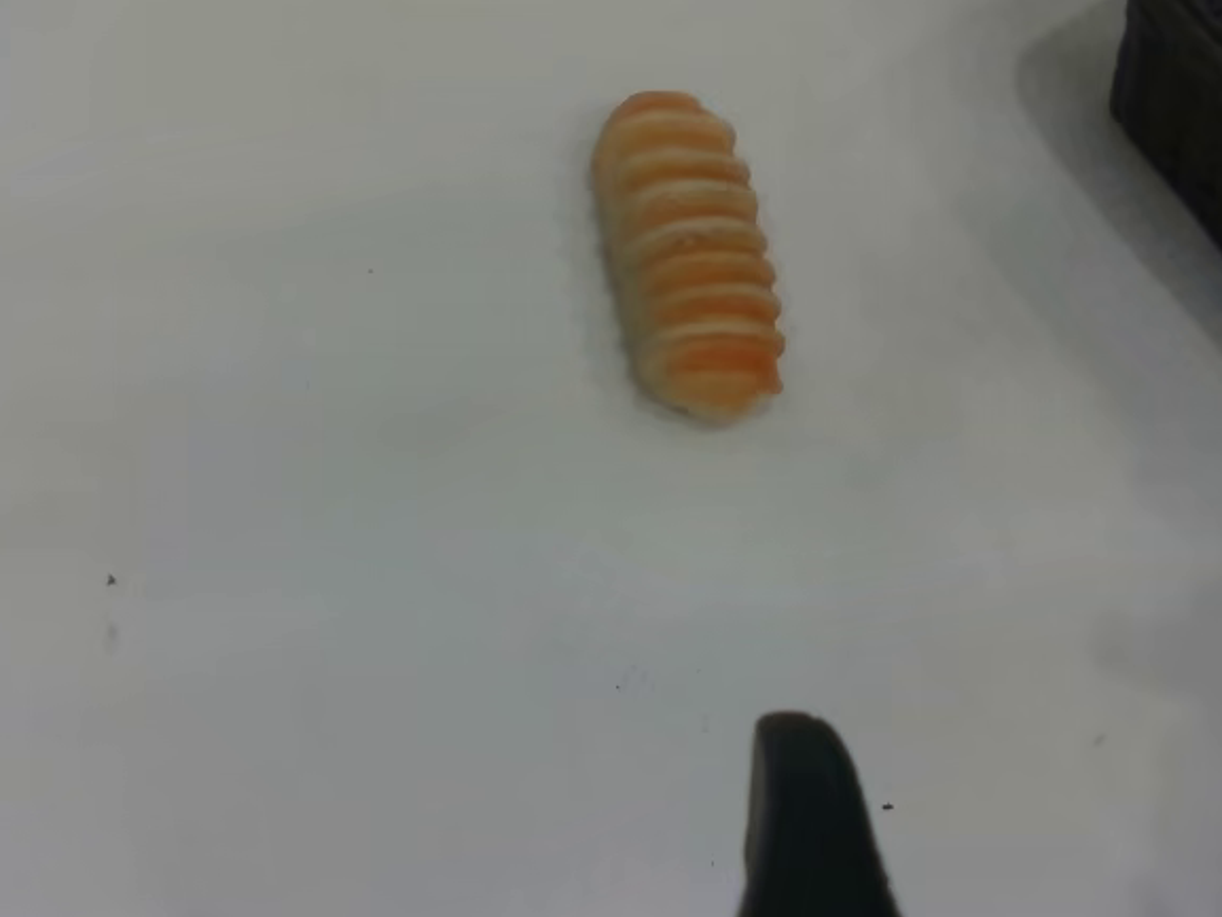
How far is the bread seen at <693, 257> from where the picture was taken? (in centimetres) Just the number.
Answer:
50.9
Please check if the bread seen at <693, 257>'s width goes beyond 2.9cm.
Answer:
yes
